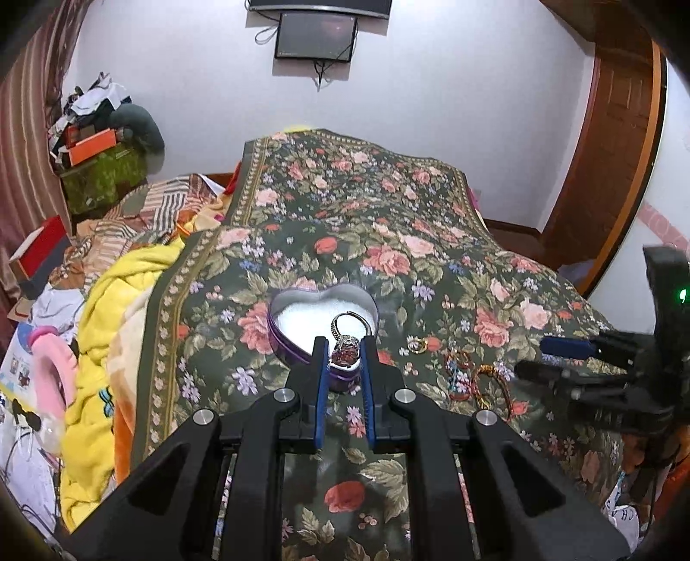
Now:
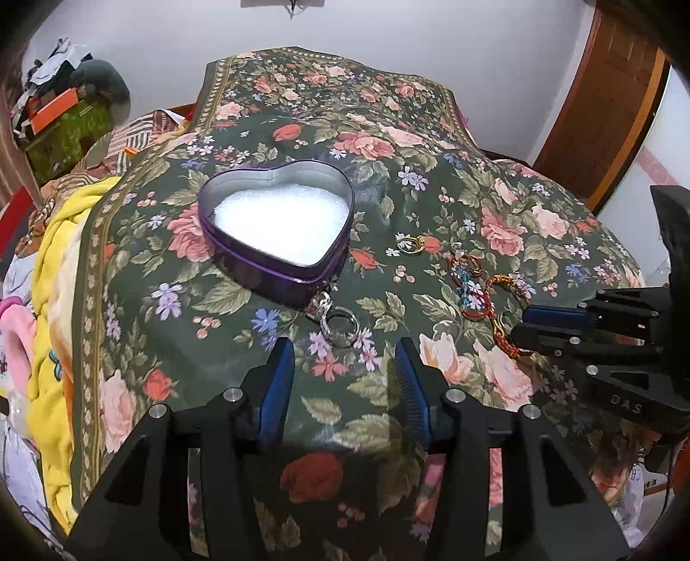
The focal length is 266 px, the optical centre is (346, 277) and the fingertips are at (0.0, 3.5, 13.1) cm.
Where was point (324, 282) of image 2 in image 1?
[357, 379]
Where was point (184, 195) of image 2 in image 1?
[246, 294]
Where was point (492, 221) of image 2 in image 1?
[485, 318]
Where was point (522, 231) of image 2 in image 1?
[509, 325]
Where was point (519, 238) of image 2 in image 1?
[506, 331]
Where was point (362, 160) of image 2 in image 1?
[385, 277]
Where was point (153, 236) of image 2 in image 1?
[226, 328]
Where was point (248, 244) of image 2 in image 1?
[306, 348]
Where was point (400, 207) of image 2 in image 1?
[411, 315]
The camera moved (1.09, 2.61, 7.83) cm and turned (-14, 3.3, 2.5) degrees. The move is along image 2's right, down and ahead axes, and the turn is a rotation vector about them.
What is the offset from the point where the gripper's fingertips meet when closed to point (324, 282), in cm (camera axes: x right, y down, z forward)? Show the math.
In image 1: (357, 379)
Lens distortion: too large to triangulate
Estimated depth ≈ 14.5 cm
Right of the camera = (x - centre x) · depth / focal length = (324 - 346) · 14.5 / 266 = -1.2 cm
Down from the camera = (y - centre y) · depth / focal length = (282 - 277) · 14.5 / 266 = 0.3 cm
From the fingertips = (right, down, depth) - fingertips = (-1.2, 0.3, 14.5) - (0.0, 3.5, 13.1) = (-1.2, -3.2, 1.4) cm
Between the fingers? no
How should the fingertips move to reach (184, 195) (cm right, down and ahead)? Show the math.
In image 1: (246, 294)
Lens distortion: too large to triangulate
Estimated depth ≈ 18.1 cm
Right of the camera ≈ -13.3 cm
Down from the camera ≈ -6.8 cm
From the fingertips = (right, down, depth) - fingertips = (-13.3, -6.8, 18.1) - (0.0, 3.5, 13.1) = (-13.3, -10.3, 5.0) cm
Between the fingers? no
